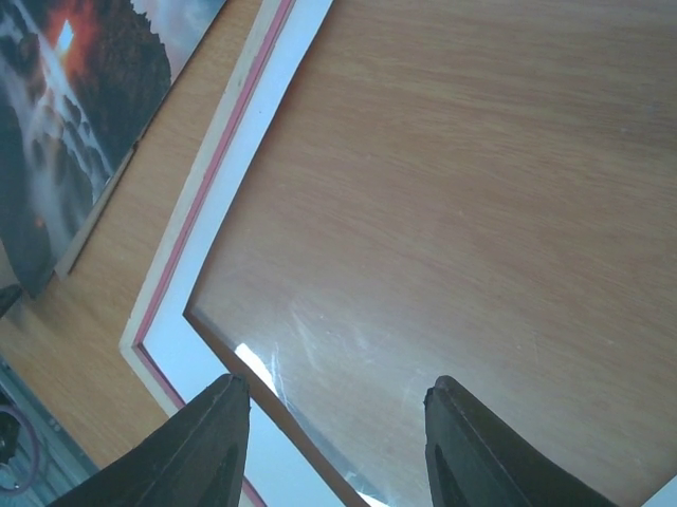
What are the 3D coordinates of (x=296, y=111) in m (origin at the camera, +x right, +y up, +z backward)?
(-0.024, 0.085, -0.254)

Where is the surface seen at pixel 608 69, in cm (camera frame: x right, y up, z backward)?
(11.5, 7.7, -17.3)

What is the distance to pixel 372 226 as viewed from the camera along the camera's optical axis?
23.1 cm

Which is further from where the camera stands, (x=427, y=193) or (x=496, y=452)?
(x=427, y=193)

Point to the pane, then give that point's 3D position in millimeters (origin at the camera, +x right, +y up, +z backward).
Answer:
(445, 212), at (56, 19, -210)

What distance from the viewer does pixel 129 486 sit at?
5.1cm

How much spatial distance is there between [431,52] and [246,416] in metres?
0.194

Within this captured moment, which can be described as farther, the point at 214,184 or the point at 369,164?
the point at 214,184

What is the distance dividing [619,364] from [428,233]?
101mm

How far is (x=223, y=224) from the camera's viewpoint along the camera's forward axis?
0.288 metres

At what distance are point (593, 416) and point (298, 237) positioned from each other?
0.576 ft

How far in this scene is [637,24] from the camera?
0.551 ft

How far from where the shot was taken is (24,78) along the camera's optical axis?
1.374 ft

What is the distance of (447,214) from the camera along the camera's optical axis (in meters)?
0.210

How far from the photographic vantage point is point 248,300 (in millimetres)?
279

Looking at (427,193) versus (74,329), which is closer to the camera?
(427,193)

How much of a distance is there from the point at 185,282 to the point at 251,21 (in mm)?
183

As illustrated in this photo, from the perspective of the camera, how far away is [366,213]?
9.16 inches
